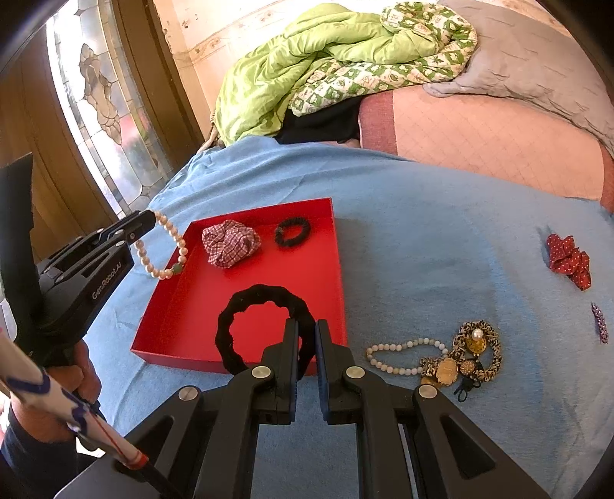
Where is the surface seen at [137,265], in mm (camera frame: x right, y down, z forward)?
(-315, 1, 372)

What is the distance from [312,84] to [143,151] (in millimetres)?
782

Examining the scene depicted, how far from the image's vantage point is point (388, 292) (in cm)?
24.0

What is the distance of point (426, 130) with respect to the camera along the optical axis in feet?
1.353

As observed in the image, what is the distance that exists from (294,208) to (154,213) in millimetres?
204

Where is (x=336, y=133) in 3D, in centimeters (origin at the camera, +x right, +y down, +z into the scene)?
(9.2, -36.0, 56.9)

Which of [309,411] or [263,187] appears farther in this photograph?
[263,187]

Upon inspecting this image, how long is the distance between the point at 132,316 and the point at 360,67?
69.5 cm

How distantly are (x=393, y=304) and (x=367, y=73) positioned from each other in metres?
0.520

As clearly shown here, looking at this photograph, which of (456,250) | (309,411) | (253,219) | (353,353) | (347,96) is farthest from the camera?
(347,96)

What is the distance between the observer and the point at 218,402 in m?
0.063

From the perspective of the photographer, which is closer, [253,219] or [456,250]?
[456,250]

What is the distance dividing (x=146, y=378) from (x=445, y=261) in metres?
0.386

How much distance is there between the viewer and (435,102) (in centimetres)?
37.1

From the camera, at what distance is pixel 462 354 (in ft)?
0.531

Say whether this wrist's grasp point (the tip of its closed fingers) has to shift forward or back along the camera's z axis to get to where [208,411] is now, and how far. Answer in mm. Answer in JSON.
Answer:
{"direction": "back", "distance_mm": 70}

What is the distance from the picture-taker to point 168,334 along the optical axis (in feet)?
0.824

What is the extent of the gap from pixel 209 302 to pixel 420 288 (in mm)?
249

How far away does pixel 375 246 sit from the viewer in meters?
0.291

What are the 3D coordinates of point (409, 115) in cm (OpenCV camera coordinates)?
(24.2, -33.8, 41.6)

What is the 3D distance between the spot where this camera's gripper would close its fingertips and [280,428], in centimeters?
10.8

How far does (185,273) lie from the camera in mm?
322

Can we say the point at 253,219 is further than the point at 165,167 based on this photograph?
No

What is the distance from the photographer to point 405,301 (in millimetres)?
226

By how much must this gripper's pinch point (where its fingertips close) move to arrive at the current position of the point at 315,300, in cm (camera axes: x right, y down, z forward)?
(1.2, 0.2, 12.1)

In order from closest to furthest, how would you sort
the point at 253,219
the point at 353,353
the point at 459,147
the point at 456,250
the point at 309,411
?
1. the point at 309,411
2. the point at 353,353
3. the point at 456,250
4. the point at 253,219
5. the point at 459,147

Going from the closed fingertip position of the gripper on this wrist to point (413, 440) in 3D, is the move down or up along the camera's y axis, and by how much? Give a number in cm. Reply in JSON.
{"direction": "down", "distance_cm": 1.7}
